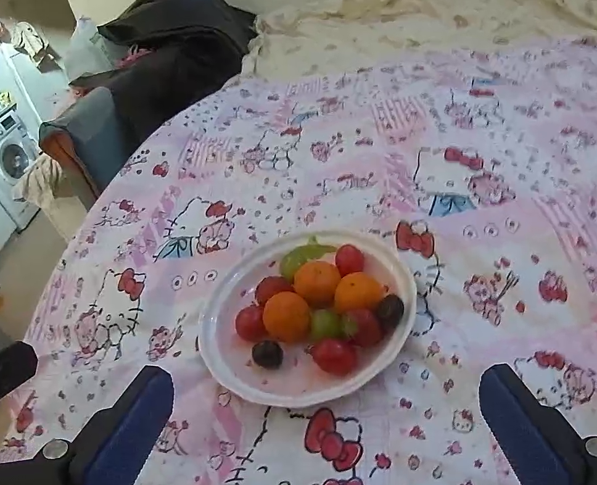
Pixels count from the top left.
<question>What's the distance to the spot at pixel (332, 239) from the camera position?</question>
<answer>39.4 cm</answer>
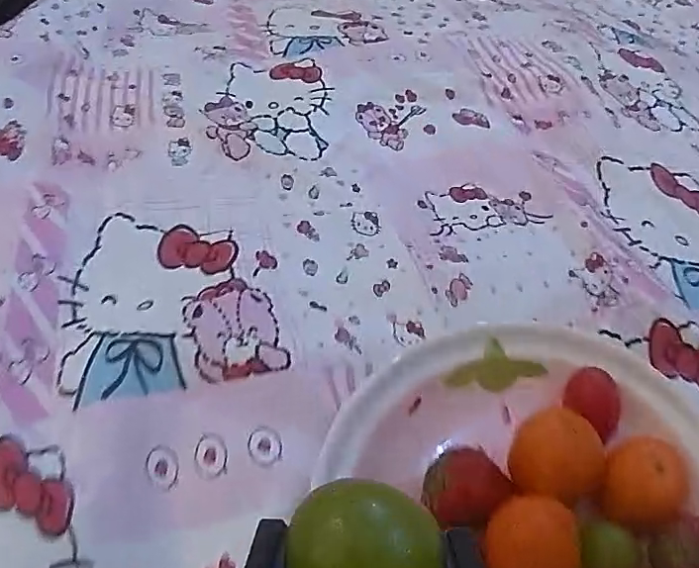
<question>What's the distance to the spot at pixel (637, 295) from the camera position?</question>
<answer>29.9 cm</answer>
